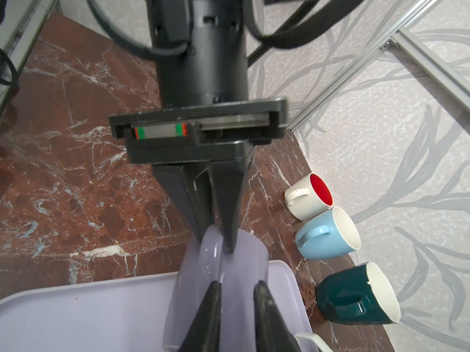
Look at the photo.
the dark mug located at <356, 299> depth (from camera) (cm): 32
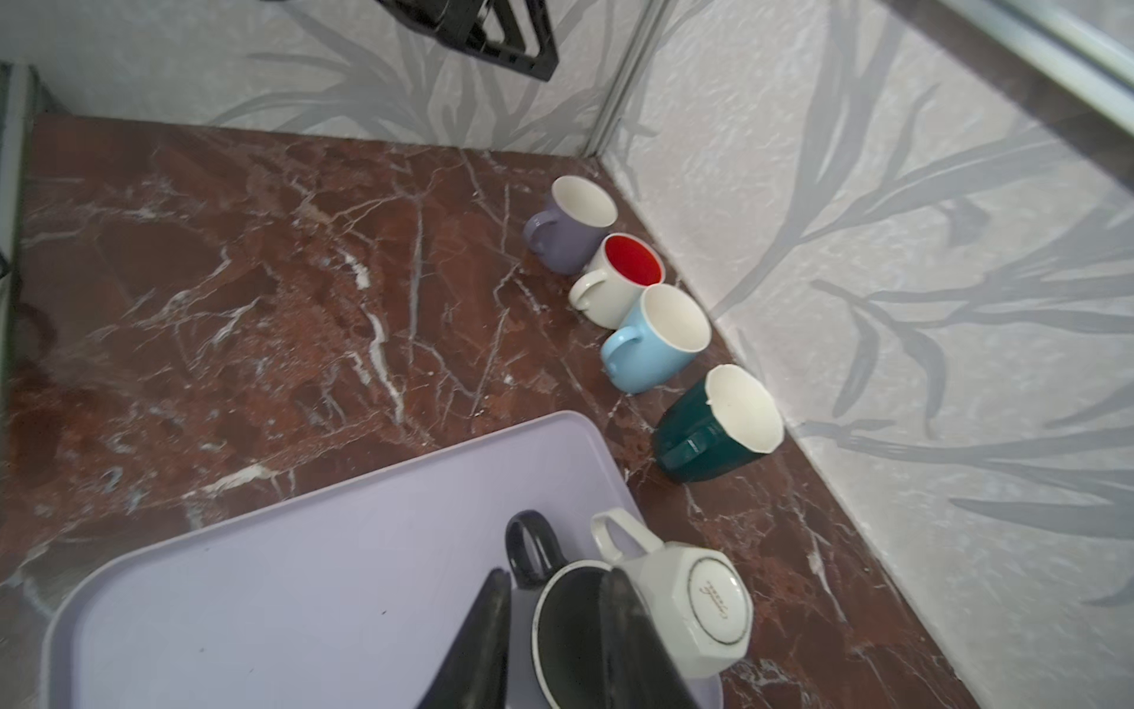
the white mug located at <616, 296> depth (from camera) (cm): 47
